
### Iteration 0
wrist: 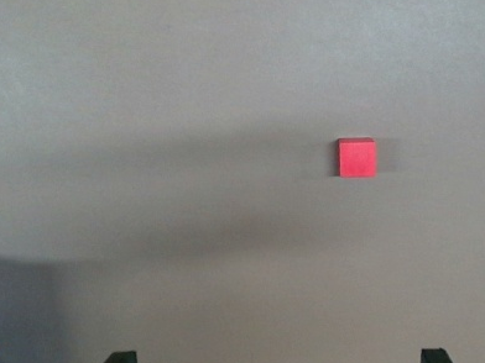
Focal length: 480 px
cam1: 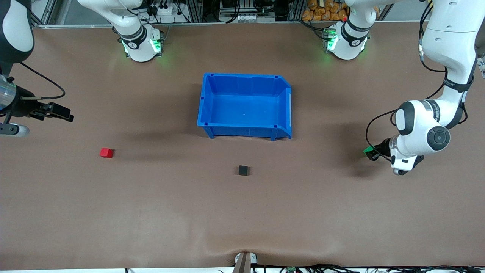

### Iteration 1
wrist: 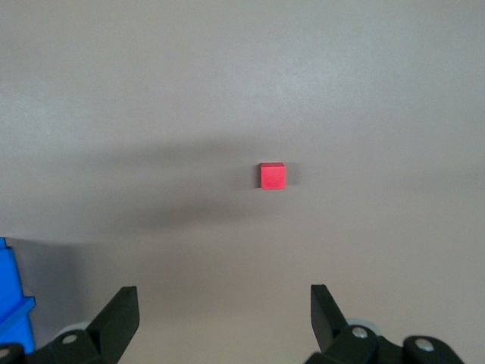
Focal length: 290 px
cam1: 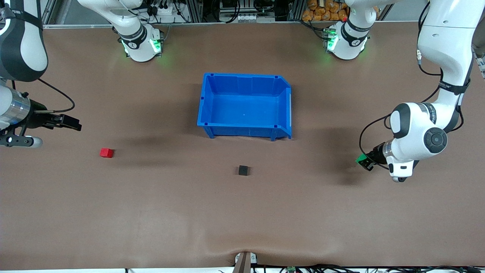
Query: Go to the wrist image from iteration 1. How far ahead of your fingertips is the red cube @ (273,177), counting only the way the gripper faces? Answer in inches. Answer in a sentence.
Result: Depth-wise, along the approach, the red cube @ (273,177) lies in front of the fingers by 10.9 inches.
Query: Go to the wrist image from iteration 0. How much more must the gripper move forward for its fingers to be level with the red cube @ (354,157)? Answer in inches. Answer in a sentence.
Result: In the gripper's forward direction, the gap from the tips to the red cube @ (354,157) measures 12.5 inches.
